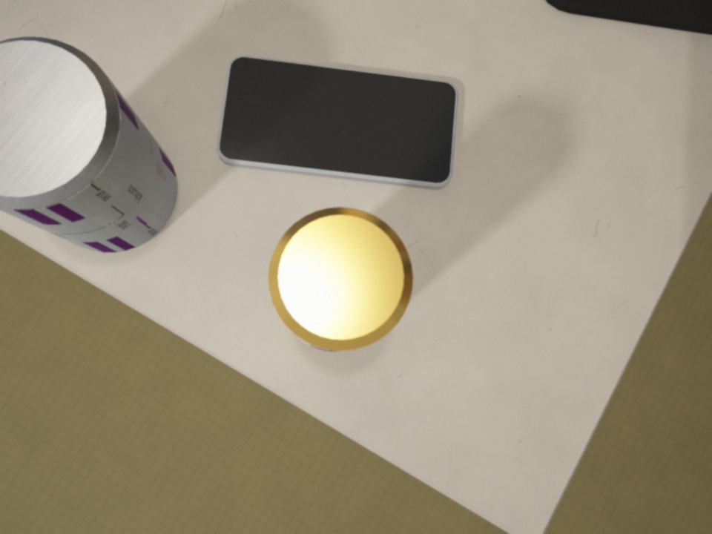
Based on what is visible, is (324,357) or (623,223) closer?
(324,357)

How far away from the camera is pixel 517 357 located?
0.34m

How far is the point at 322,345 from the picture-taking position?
0.21m

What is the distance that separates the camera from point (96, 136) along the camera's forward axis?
236 mm

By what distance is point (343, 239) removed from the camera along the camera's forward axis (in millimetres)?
212

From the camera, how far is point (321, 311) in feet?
0.68

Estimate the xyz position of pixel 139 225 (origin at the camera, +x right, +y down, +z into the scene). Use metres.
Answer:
(-0.114, -0.022, 0.309)

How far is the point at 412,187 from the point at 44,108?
201 millimetres

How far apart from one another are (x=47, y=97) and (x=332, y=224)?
0.427 ft

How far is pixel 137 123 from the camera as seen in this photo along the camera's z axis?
0.27 m

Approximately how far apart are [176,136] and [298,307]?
0.19 meters

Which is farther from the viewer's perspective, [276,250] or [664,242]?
[664,242]

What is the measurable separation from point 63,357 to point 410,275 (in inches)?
35.06

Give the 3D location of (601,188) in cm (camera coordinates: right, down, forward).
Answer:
(15.3, -4.9, 36.4)

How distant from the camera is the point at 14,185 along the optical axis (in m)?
0.23

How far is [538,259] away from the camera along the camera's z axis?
0.35 metres

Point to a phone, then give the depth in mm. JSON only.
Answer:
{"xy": [338, 122], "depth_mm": 351}

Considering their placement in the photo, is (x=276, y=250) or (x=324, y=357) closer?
(x=276, y=250)
